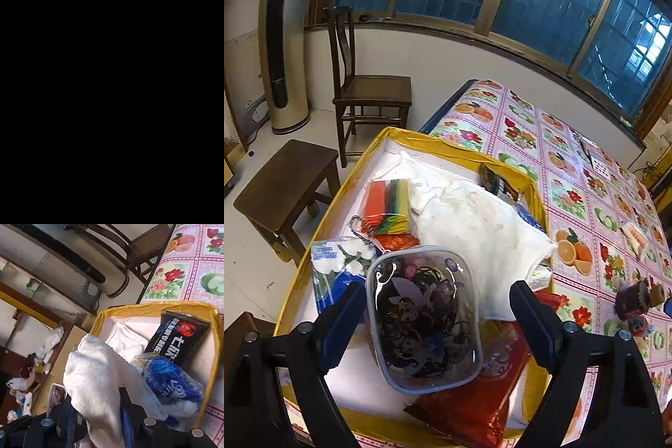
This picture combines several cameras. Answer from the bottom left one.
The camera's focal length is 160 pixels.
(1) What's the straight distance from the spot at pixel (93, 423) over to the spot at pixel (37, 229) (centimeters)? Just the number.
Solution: 181.8
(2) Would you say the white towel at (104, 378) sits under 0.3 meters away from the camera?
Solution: Yes
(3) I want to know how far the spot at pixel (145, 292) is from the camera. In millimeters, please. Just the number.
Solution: 339
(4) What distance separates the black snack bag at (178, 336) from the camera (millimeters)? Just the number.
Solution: 190
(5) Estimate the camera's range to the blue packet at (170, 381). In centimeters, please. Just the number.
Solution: 14.5
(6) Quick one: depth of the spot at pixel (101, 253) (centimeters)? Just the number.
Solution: 182.6
